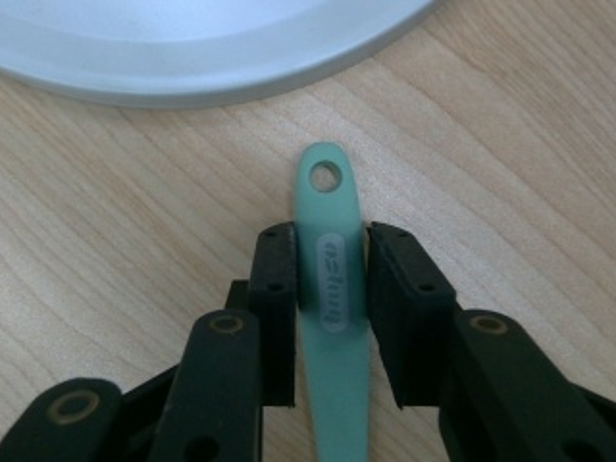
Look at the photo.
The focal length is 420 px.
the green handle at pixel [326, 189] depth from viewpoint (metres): 0.10
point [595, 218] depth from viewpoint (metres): 0.12
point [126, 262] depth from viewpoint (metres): 0.11
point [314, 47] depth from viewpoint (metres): 0.10
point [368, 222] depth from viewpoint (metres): 0.11
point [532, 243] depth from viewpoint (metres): 0.12
